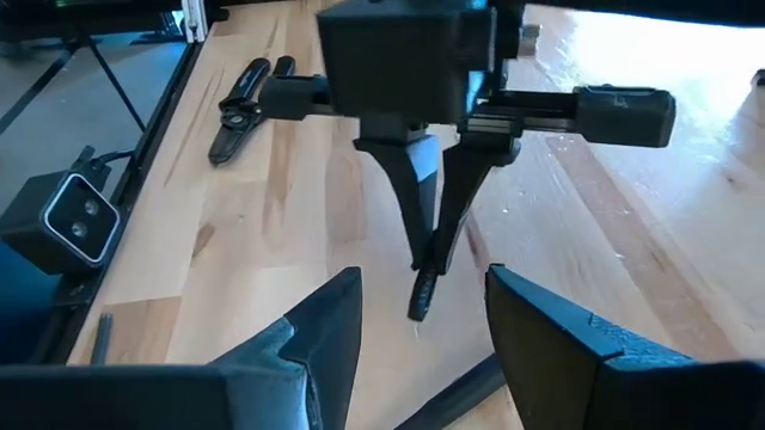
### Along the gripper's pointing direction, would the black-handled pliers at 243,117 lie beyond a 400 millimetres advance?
no

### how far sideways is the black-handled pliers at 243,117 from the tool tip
13.9 centimetres left

